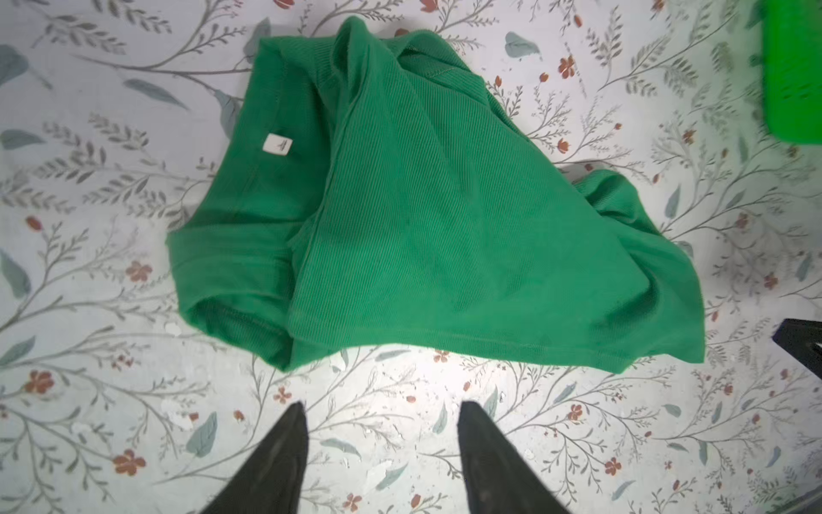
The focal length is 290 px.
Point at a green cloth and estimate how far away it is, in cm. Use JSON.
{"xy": [415, 231], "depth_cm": 18.7}
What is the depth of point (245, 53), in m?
0.20
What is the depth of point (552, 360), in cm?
25.3
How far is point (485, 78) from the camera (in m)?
0.23
